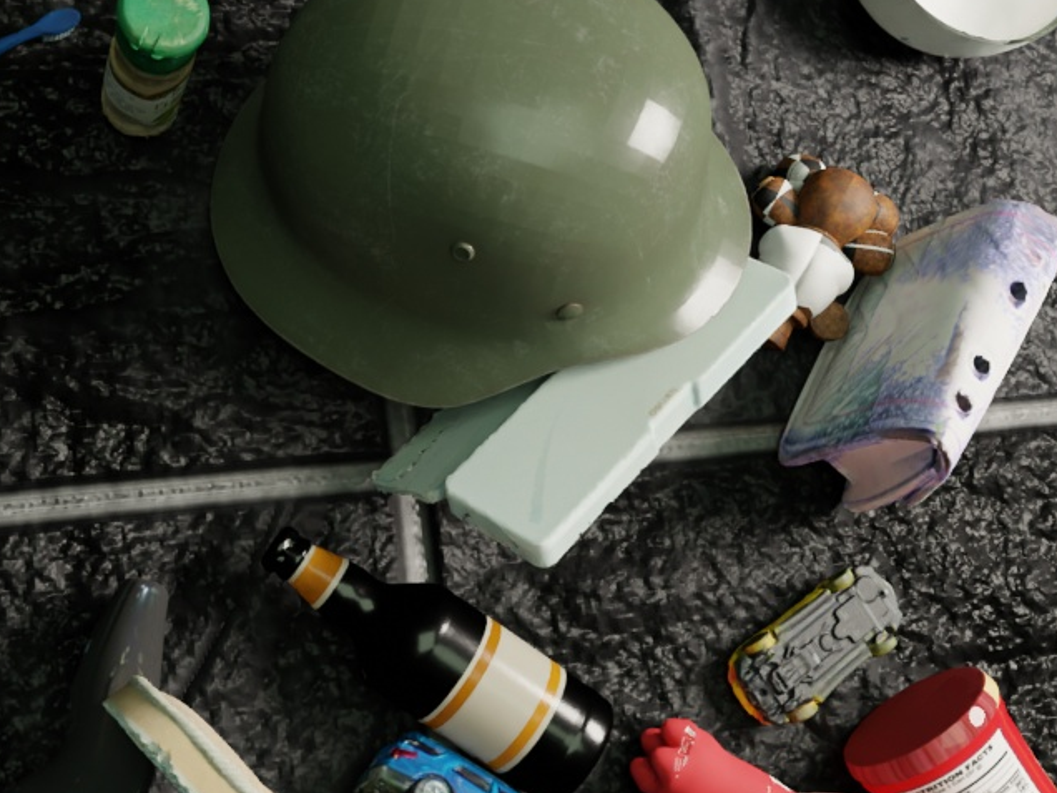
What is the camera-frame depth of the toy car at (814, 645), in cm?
80.7
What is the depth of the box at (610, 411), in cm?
74.8
